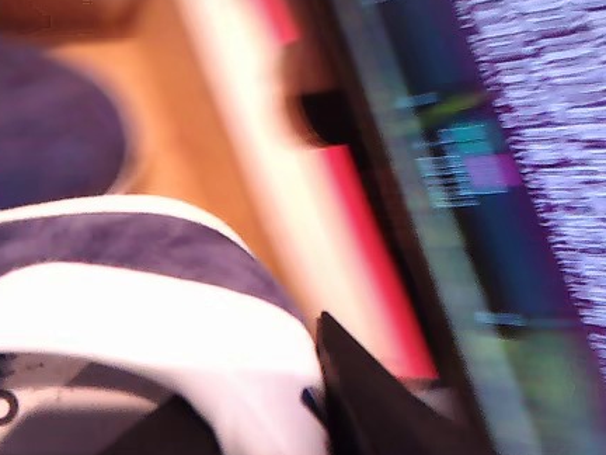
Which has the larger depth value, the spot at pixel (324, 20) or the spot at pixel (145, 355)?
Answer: The spot at pixel (324, 20) is the more distant one.
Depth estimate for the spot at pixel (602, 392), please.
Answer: It's 0.200 meters away.
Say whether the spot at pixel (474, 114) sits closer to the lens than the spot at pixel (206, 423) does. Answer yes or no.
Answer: No.
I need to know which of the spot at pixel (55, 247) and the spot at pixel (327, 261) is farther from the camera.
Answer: The spot at pixel (327, 261) lies farther out.
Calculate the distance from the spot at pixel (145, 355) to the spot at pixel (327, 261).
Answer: The distance is about 0.136 meters.
